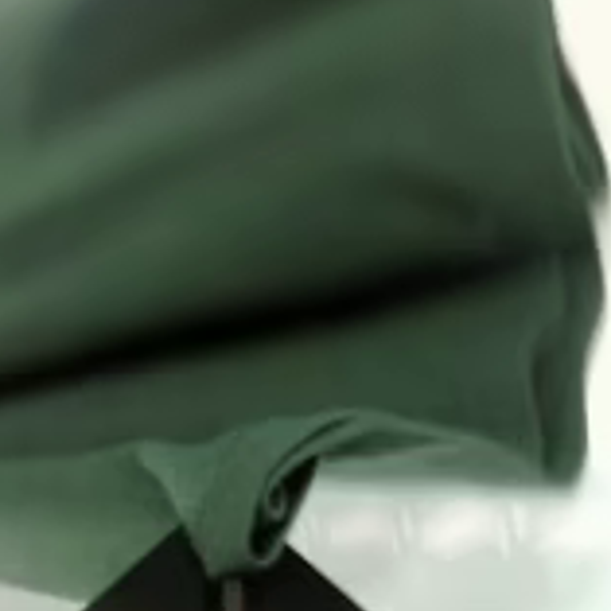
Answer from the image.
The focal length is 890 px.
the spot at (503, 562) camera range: 0.252 m
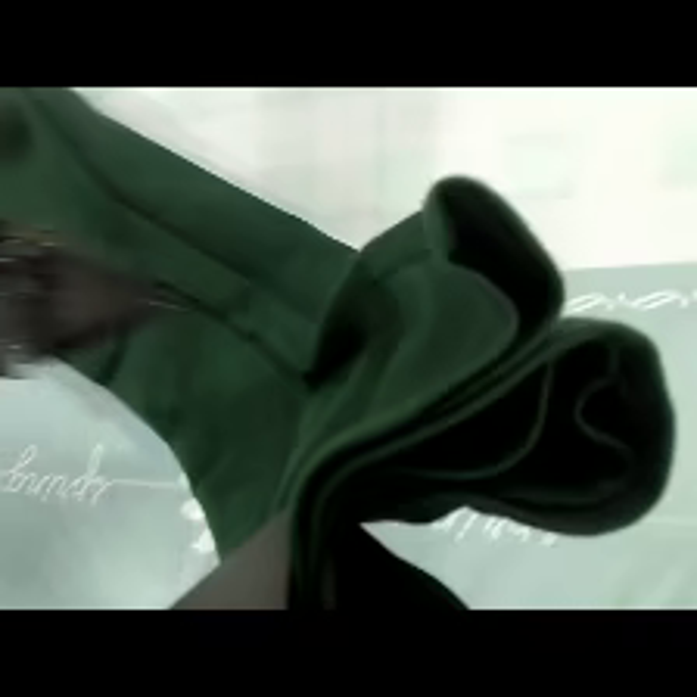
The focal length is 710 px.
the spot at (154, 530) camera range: 0.485 m
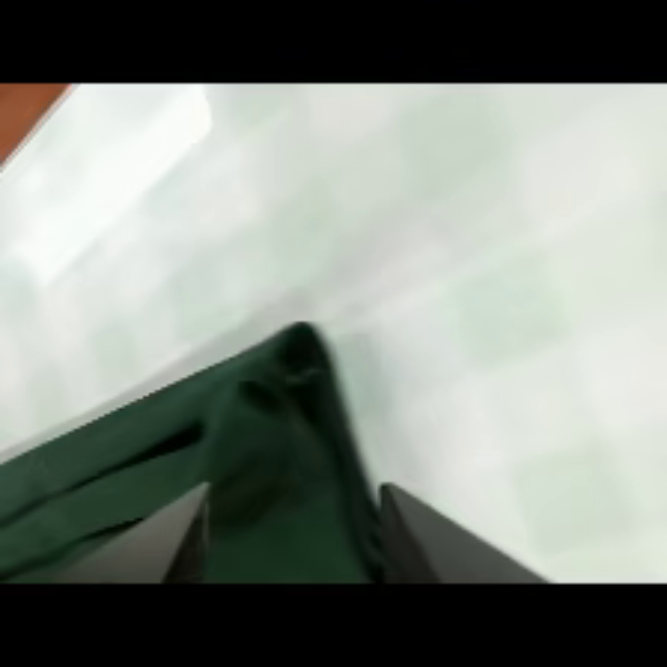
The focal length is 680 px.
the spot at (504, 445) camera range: 0.285 m
